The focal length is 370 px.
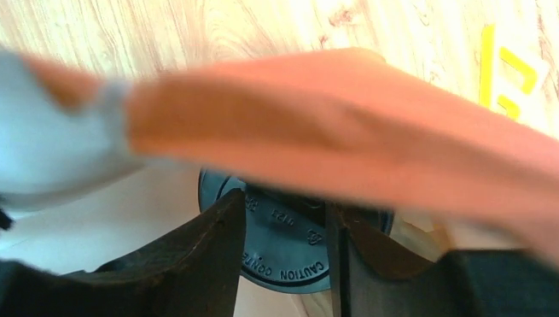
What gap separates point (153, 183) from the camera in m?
0.270

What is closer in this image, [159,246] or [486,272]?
[486,272]

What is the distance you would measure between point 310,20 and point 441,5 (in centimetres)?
16.1

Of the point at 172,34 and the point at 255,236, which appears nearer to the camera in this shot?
the point at 255,236

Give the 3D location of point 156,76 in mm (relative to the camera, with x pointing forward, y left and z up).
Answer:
(275, 91, 61)

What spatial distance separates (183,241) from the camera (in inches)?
3.68

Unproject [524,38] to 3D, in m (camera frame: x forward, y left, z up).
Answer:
(0.420, -0.296, 0.144)

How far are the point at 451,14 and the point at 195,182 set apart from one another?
1.051ft

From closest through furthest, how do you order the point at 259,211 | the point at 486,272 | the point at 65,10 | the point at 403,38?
the point at 486,272 < the point at 259,211 < the point at 65,10 < the point at 403,38

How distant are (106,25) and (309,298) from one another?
0.262m

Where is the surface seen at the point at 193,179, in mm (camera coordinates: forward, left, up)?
(280, 64, -15)

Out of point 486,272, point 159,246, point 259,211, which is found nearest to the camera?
point 486,272

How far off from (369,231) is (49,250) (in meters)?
0.233

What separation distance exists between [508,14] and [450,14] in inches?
3.69

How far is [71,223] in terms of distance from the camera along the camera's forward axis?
25.2 cm

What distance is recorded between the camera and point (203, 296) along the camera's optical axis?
90mm

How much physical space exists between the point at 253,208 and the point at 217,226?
61mm

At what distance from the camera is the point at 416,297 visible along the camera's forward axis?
42 millimetres

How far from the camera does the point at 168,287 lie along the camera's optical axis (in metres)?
0.068

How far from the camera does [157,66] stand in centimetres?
27.5

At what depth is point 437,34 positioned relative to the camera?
373 mm

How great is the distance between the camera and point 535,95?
417mm

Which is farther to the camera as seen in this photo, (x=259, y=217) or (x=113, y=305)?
(x=259, y=217)
